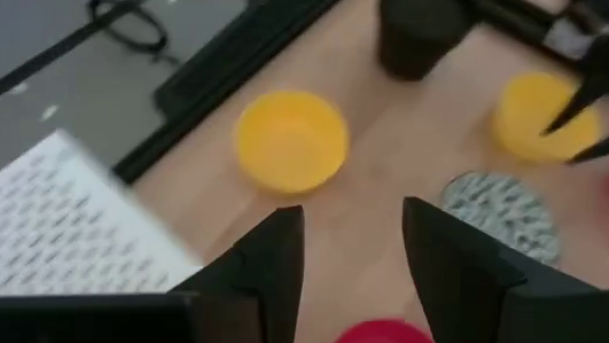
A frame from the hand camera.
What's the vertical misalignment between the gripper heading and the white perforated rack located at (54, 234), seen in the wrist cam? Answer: 8.0 centimetres down
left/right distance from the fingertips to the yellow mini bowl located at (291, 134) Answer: 4.0 centimetres to the left
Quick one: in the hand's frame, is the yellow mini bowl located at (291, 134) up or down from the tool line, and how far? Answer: 8.3 centimetres down
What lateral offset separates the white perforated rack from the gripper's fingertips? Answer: 18.1 centimetres to the left
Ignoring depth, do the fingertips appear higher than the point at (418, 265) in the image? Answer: yes
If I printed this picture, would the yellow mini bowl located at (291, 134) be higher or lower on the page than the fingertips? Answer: higher
